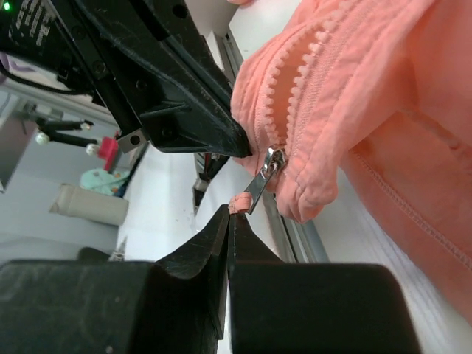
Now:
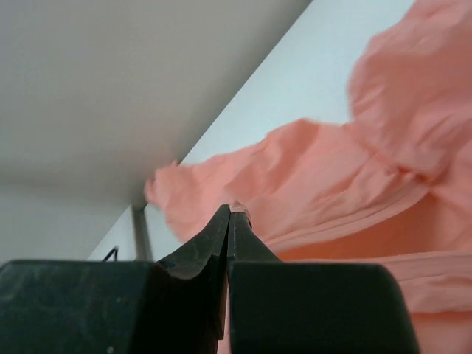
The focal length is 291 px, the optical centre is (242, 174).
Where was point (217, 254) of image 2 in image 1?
on the gripper
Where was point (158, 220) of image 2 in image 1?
[244, 28]
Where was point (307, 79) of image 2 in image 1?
out of view
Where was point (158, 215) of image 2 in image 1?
[244, 24]
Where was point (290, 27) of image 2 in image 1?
out of view
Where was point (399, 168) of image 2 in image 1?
out of view
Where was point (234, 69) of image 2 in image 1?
out of view
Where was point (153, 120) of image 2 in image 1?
out of view
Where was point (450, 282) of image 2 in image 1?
out of view
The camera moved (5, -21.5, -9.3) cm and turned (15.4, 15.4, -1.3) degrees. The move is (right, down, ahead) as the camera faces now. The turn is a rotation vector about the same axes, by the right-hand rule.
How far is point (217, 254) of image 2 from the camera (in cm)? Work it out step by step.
Same point in image 1: it moves with the camera, so can't triangulate
Depth ≈ 8.4 cm
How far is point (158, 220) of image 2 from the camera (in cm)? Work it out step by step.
Same point in image 1: (244, 28)
Lens distortion: small
Corrected for the turn = (244, 28) rotated by (-15.4, -15.4, 1.3) degrees = (169, 113)
Shift in y = 113 − 220 = -107 px
Pixels from centre = 113 − 174 = -61 px
Depth = (focal length × move down − pixels from centre × move ahead) ÷ shift = (291 × (-21.5) − (-61) × (-9.3)) ÷ (-107) = (-6256.5 − 567.3) ÷ (-107) = -6823.8 ÷ (-107) = 63.8 cm
